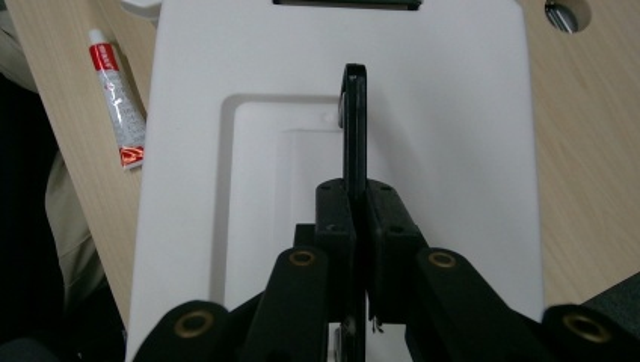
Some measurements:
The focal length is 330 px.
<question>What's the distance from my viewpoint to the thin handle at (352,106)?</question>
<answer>About 0.096m</answer>
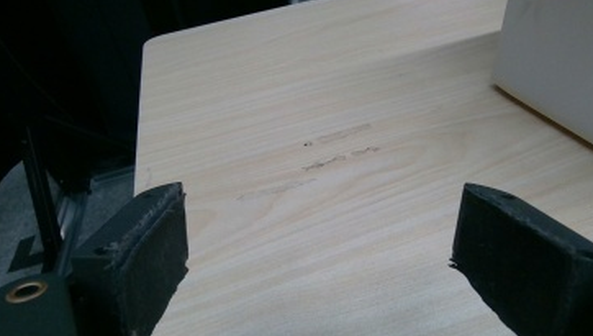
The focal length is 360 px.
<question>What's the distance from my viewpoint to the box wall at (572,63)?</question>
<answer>About 0.208m</answer>
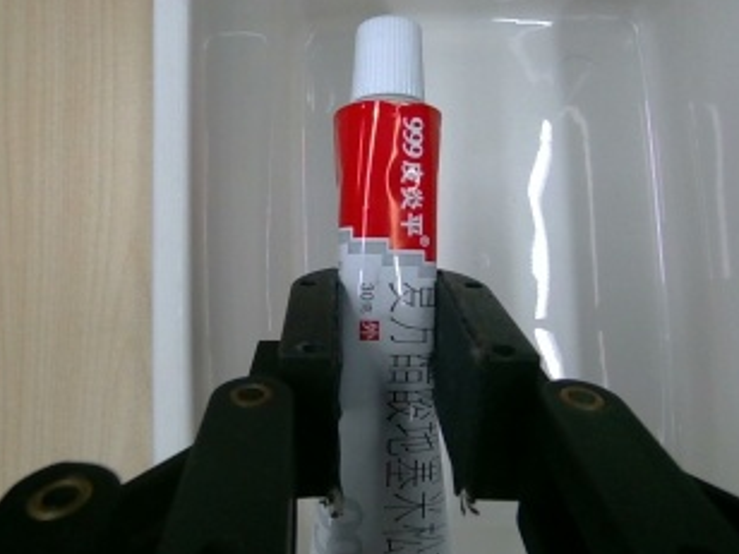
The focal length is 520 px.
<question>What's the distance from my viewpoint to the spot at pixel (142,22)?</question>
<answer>About 0.228m</answer>
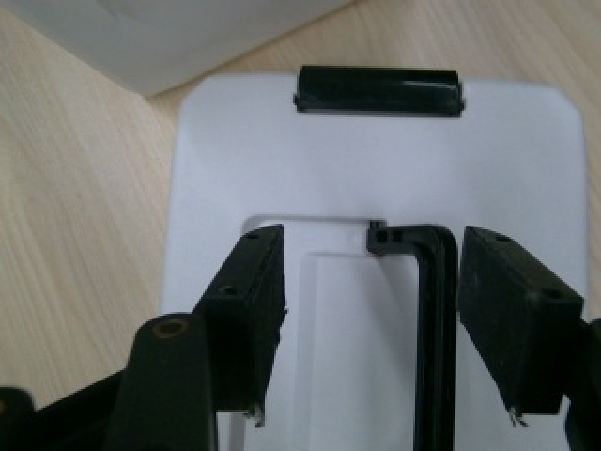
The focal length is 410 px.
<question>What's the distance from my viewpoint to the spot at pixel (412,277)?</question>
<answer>About 0.164m</answer>
